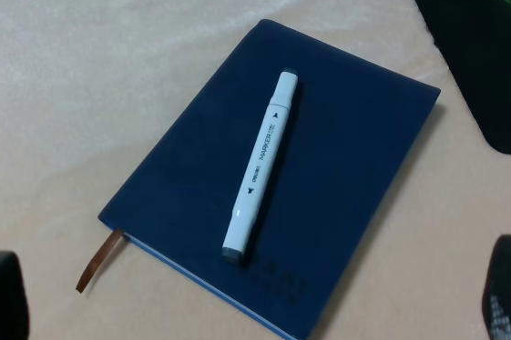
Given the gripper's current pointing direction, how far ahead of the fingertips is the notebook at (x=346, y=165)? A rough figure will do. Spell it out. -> Two hundred thirty-nine millimetres
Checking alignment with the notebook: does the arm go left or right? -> Right
